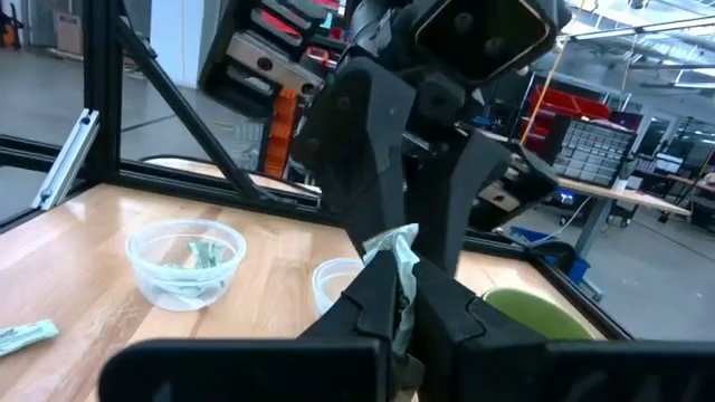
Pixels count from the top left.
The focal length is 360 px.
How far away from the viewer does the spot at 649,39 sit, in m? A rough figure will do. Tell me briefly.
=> 4.27 m.
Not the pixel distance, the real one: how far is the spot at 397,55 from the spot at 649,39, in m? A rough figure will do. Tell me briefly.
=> Just about 5.67 m.
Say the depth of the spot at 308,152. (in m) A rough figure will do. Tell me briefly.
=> The depth is 0.16 m.
